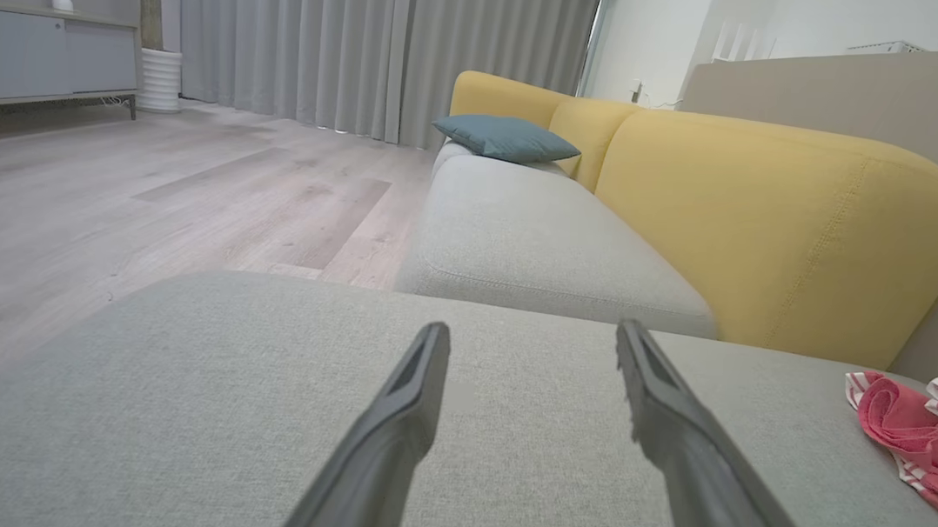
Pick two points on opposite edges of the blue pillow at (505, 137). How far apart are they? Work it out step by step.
Actual span ≈ 65.6 cm
Edges: (433, 123), (580, 153)
Span in the image = √((580 - 433)² + (153 - 123)²) = 150 px
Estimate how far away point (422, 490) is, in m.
0.25
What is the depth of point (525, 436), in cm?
30.2
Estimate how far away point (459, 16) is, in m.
3.28
